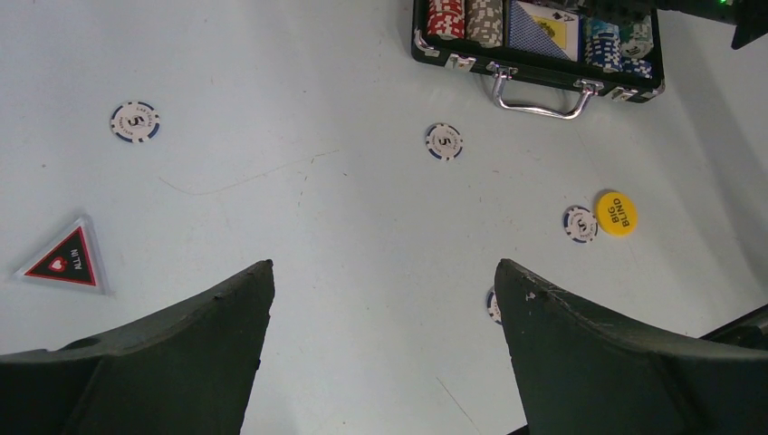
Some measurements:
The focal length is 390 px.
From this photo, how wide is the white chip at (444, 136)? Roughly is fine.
4 cm
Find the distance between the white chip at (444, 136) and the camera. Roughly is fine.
41 cm
